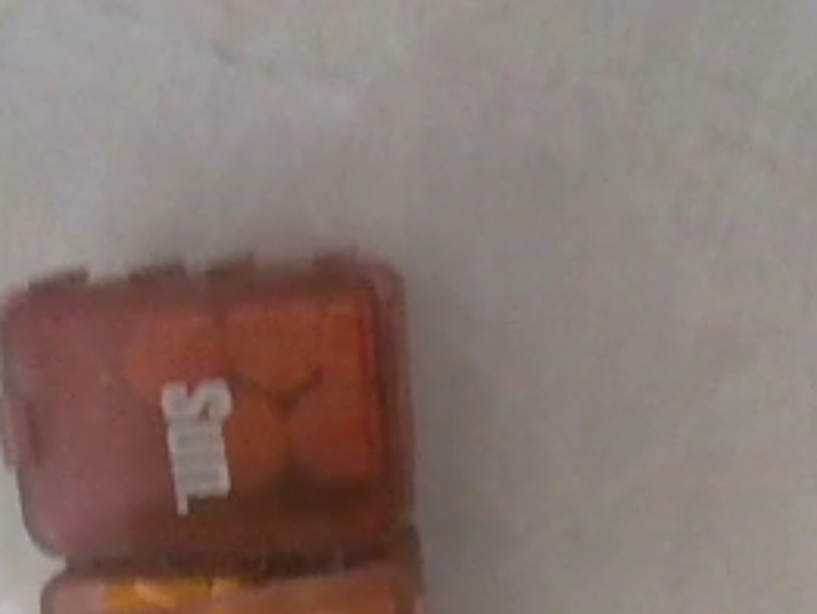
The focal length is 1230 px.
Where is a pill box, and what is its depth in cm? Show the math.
Pixel: (207, 416)
Edges: (2, 424), (406, 403)
Apparent size = sqrt((406 - 2)**2 + (424 - 403)**2) = 405 px
Physical size ~ 4.1 cm
Depth = focal length * physical size / apparent size = 1230 * 4.1 / 405 = 12.5 cm
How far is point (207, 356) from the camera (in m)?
0.117
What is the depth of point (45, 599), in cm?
12.2
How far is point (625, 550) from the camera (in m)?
0.138
